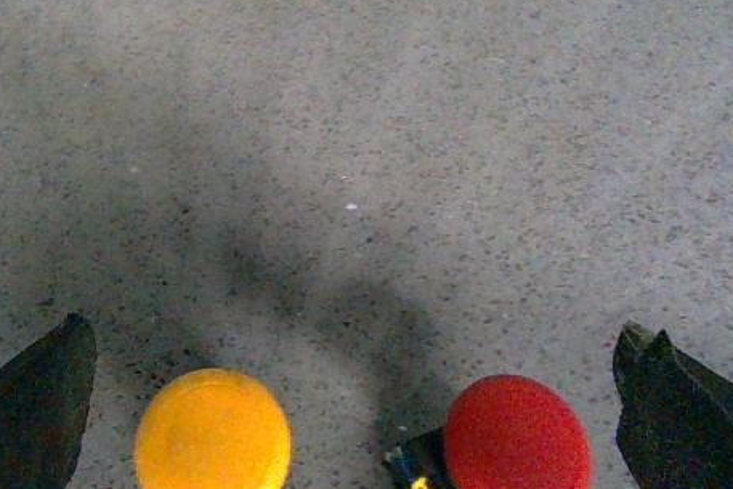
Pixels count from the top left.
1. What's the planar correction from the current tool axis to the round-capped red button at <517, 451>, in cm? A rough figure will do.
Right by 5 centimetres; down by 6 centimetres.
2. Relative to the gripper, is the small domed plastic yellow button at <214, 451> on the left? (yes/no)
Yes.
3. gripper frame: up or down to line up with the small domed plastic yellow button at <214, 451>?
Down.
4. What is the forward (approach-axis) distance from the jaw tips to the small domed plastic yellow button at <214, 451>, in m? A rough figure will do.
0.02 metres.
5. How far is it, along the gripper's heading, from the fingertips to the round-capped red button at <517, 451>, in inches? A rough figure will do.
1 inch.
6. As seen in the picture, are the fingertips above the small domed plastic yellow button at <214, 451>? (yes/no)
Yes.
